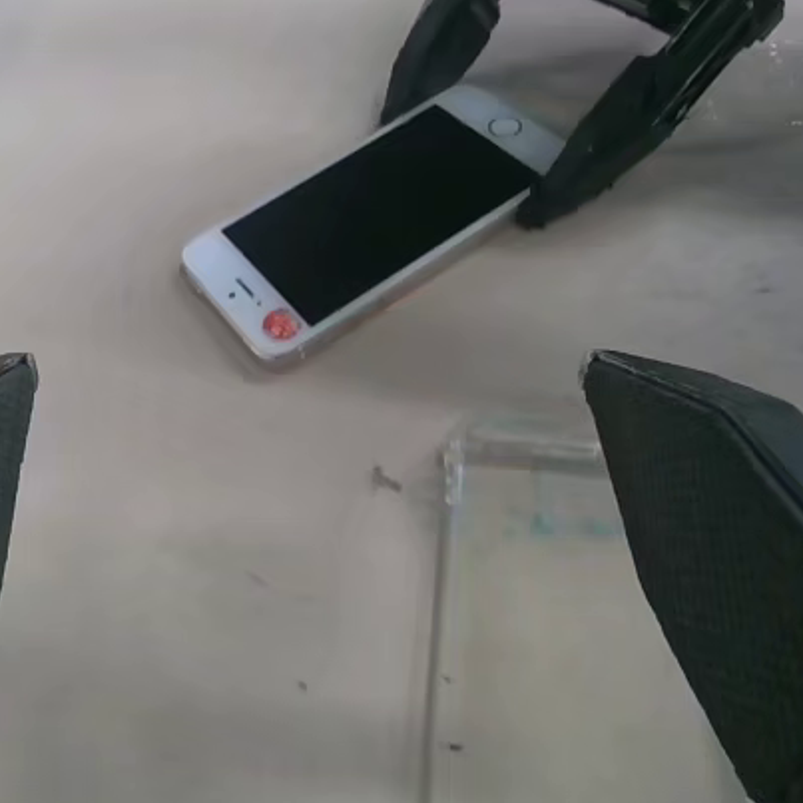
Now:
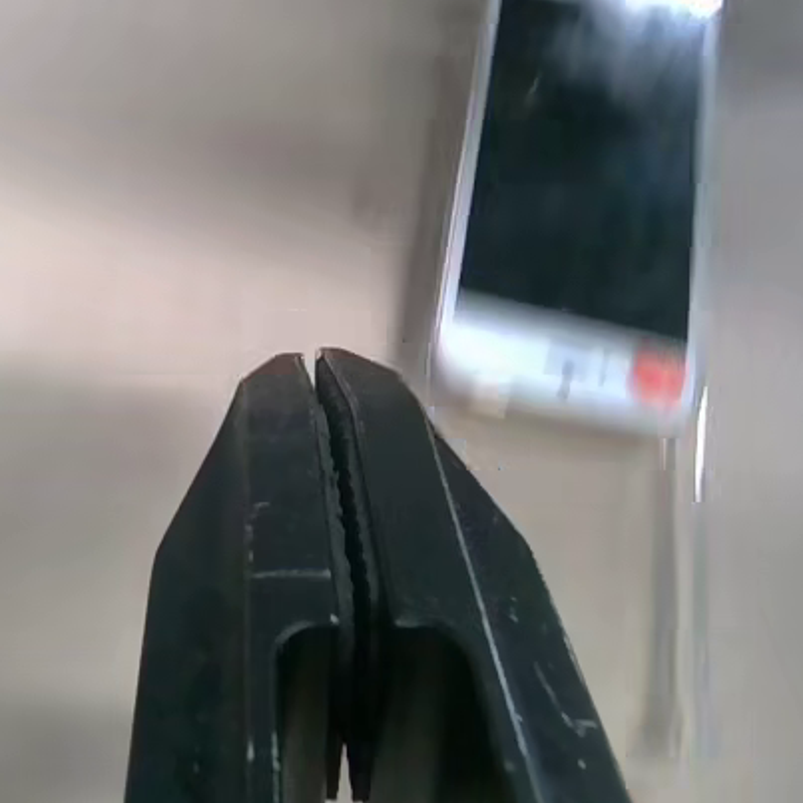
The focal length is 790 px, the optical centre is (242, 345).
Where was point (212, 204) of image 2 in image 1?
[239, 557]
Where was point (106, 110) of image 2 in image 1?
[143, 475]
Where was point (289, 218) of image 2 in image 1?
[311, 562]
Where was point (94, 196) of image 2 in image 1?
[135, 564]
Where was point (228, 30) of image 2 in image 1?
[244, 377]
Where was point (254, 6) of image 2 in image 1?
[266, 349]
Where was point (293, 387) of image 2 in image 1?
on the gripper
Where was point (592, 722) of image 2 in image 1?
on the gripper
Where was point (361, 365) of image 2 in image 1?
on the gripper
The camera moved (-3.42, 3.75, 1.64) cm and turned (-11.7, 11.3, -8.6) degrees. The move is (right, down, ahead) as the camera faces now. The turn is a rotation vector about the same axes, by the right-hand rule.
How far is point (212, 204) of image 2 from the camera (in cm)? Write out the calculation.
In image 1: (239, 557)
Lens distortion: small
Without the rotation = (239, 557) rotated by (11.7, -11.3, 8.6) degrees = (64, 379)
Parallax in y = 379 - 204 = 175 px
Pixels from centre = 379 - 345 = 34 px
Depth = (focal length * move down - pixels from centre * move ahead) / parallax = (790 * 3.75 - 34 * 1.64) / 175 = (2962.5 - 55.76) / 175 = 2906.74 / 175 = 16.6 cm
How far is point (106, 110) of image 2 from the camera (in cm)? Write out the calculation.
In image 1: (143, 475)
Lens distortion: small
Without the rotation = (143, 475) rotated by (11.7, -11.3, 8.6) degrees = (-26, 286)
Parallax in y = 286 - 110 = 176 px
Pixels from centre = 286 - 345 = -59 px
Depth = (focal length * move down - pixels from centre * move ahead) / parallax = (790 * 3.75 - (-59) * 1.64) / 176 = (2962.5 - (-96.76)) / 176 = 3059.26 / 176 = 17.4 cm
